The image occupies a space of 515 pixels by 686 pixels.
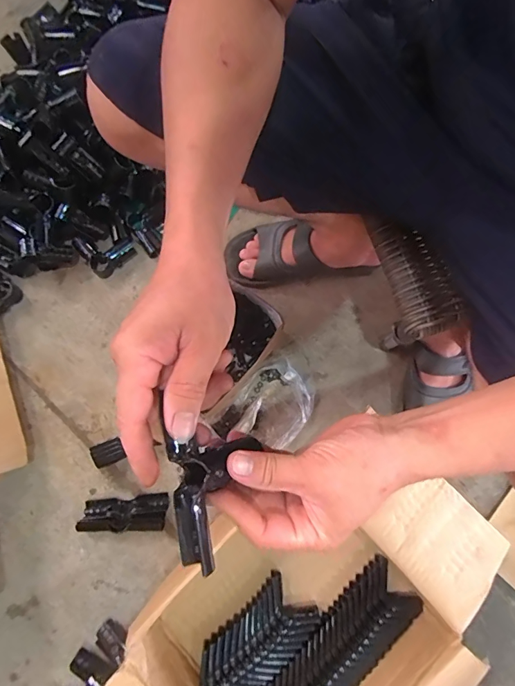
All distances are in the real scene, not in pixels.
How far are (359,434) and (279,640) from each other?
475 millimetres

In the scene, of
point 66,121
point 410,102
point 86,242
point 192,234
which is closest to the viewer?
point 192,234

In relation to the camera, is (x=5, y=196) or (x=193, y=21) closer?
(x=193, y=21)

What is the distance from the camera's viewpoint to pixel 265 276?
0.698 metres

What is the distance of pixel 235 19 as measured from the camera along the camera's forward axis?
297 mm

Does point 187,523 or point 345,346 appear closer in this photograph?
point 187,523

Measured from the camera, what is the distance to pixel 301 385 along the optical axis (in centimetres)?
67.7

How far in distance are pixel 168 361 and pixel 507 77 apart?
0.298 meters

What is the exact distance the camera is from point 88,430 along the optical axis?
27.01 inches

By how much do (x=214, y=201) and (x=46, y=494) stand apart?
1.980ft

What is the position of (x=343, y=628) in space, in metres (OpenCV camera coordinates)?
(0.126, 0.416, 0.592)

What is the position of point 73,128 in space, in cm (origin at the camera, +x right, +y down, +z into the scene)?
(-29.5, -34.4, 64.9)

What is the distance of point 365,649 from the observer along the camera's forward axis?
58.2 centimetres

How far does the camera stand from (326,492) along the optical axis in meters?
0.273

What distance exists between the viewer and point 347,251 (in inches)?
25.07

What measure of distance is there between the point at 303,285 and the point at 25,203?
1.614 ft

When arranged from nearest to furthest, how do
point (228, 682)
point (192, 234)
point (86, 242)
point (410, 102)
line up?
point (192, 234), point (410, 102), point (228, 682), point (86, 242)

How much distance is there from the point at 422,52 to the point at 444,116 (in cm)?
7.4

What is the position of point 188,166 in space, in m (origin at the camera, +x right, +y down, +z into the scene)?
(-0.050, -0.128, 0.294)

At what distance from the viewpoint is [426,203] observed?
0.446 m

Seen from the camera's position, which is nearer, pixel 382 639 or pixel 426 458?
pixel 426 458

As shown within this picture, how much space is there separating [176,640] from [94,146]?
79.5 cm

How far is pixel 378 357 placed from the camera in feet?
2.298
